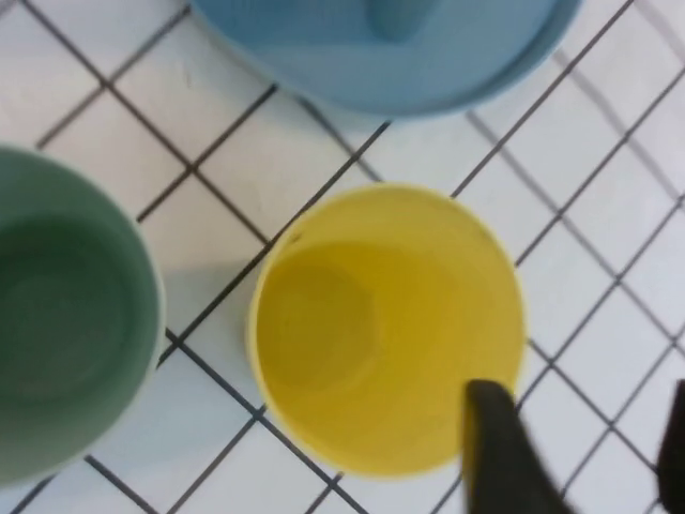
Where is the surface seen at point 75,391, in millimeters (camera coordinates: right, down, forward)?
(-96, 46, 238)

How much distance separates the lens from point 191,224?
0.848 feet

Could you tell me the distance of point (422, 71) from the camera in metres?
0.287

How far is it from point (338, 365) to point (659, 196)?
0.183 m

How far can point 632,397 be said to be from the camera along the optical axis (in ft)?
1.009

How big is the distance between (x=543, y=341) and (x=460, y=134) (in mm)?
102

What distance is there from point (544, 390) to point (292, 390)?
118 millimetres

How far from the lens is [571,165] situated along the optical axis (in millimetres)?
307

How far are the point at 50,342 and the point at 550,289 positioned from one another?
8.39 inches

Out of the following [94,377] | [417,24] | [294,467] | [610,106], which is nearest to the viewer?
[94,377]

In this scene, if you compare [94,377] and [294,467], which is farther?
[294,467]

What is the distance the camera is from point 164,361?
0.829 feet

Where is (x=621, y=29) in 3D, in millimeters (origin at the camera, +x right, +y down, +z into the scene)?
(139, -116, 320)

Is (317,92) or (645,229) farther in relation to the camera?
(645,229)

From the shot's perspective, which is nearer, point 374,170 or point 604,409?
point 374,170

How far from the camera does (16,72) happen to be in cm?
24.5

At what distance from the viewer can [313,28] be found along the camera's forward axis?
274 millimetres

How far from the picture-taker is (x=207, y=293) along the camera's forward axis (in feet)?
0.847

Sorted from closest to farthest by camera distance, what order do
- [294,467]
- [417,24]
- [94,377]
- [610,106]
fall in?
[94,377] → [294,467] → [417,24] → [610,106]

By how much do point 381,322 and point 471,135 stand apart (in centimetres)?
9.6

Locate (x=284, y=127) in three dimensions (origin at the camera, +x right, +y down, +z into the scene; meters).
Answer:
(-0.023, -0.057, 0.269)

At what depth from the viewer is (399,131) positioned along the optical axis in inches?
11.22

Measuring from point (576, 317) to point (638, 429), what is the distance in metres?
0.062
